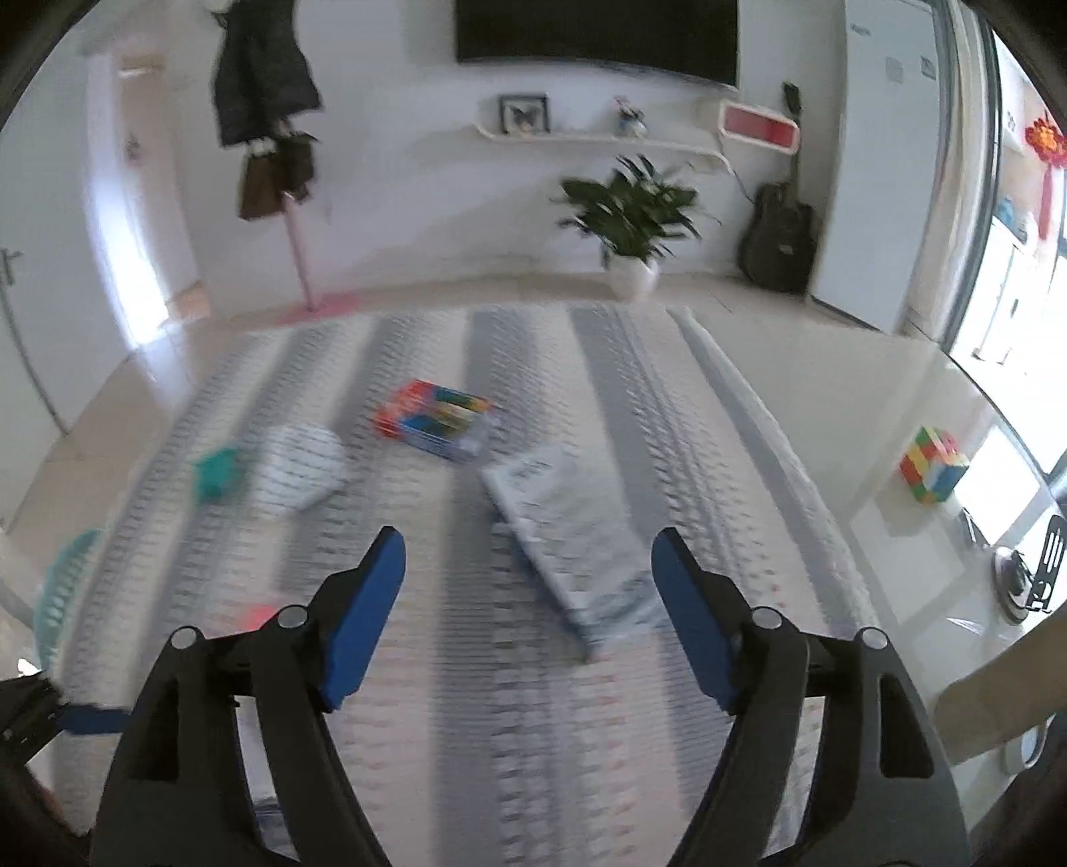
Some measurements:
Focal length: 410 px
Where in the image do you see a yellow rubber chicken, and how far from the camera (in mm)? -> not found
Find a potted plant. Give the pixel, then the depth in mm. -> [631, 221], 1181 mm
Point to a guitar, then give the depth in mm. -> [781, 241], 1418 mm
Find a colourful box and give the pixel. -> [437, 421]
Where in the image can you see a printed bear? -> not visible
